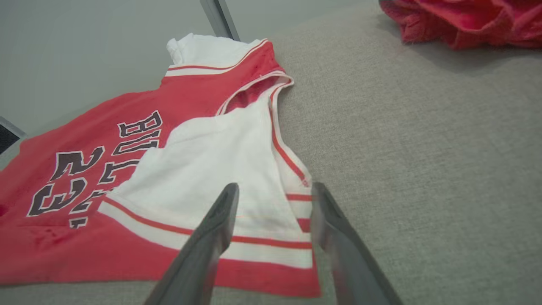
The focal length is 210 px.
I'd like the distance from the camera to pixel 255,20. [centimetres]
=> 61.4
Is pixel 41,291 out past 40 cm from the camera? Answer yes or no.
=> No
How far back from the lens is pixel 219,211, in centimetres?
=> 8.7
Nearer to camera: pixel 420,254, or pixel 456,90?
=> pixel 420,254
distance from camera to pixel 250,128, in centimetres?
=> 15.3
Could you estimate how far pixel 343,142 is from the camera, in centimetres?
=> 14.4
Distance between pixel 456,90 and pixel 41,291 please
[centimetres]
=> 34.8
